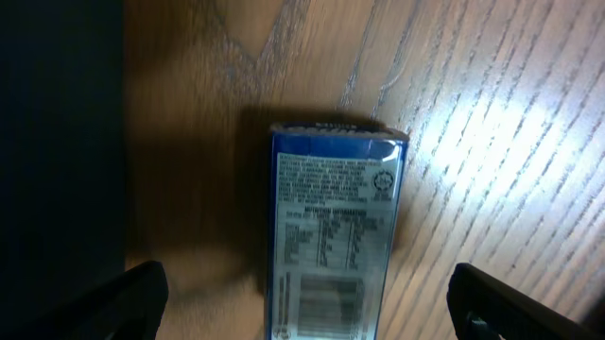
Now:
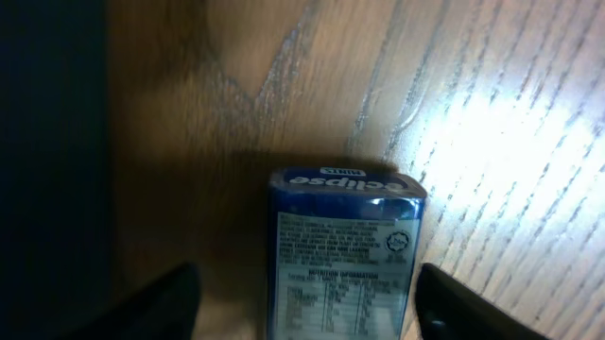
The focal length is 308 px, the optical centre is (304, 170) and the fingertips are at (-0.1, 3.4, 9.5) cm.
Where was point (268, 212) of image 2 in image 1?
[269, 154]
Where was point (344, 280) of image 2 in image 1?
[336, 216]
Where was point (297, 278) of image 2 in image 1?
[294, 215]
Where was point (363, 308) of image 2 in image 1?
[353, 244]
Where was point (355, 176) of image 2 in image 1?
[347, 127]
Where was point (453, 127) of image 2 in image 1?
[435, 86]
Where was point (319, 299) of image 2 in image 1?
[314, 235]
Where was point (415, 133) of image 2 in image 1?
[401, 92]
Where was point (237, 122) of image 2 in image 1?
[241, 80]
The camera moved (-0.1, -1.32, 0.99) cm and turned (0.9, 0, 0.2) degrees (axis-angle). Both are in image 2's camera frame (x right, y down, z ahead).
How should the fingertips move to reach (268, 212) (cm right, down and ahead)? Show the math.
In image 1: (269, 154)
Lens distortion: small
Without the rotation = (269, 154) rotated by (-0.9, 0, -0.2) degrees = (269, 159)
Disparity in y = 159 - 212 = -53 px
Pixels from centre = 159 - 170 = -11 px
Depth = (focal length * move down - pixels from centre * move ahead) / disparity = (308 * (-1.32) - (-11) * 0.99) / (-53) = (-406.56 - (-10.89)) / (-53) = -395.67 / (-53) = 7.5 cm
Right of the camera = (x - centre x) * depth / focal length = (268 - 304) * 7.5 / 308 = -0.9 cm
Down from the camera = (y - centre y) * depth / focal length = (212 - 170) * 7.5 / 308 = 1.0 cm
From the fingertips = (right, down, depth) - fingertips = (-0.9, 1.0, 7.5) - (-0.1, 3.4, 9.5) = (-0.8, -2.4, -2.0) cm
Between the fingers? no
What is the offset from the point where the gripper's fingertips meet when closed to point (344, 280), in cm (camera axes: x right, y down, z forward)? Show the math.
In image 1: (336, 216)
Lens distortion: small
Without the rotation = (336, 216) rotated by (-0.9, 0, -0.2) degrees = (336, 221)
Disparity in y = 221 - 280 = -59 px
Pixels from centre = 221 - 170 = 51 px
Depth = (focal length * move down - pixels from centre * move ahead) / disparity = (308 * (-1.32) - 51 * 0.99) / (-59) = (-406.56 - 50.49) / (-59) = -457.05 / (-59) = 7.7 cm
Right of the camera = (x - centre x) * depth / focal length = (344 - 304) * 7.7 / 308 = 1.0 cm
Down from the camera = (y - centre y) * depth / focal length = (280 - 170) * 7.7 / 308 = 2.8 cm
From the fingertips = (right, down, depth) - fingertips = (1.0, 2.8, 7.7) - (-0.1, 3.4, 9.5) = (1.1, -0.6, -1.8) cm
Between the fingers? maybe
